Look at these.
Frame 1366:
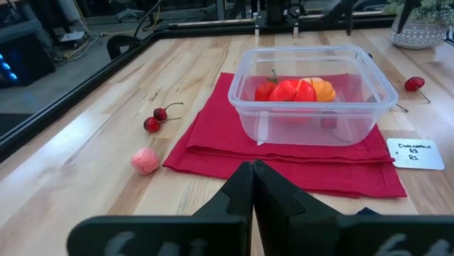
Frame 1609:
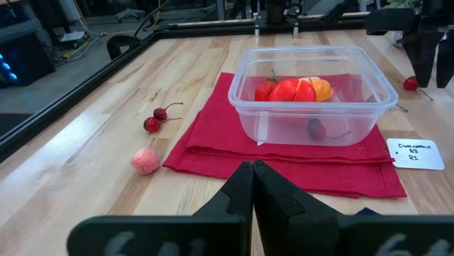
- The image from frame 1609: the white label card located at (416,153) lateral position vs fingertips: 20.1 cm right
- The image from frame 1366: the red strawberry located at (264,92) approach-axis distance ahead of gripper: 24.3 cm
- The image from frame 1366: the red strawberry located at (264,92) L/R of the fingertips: right
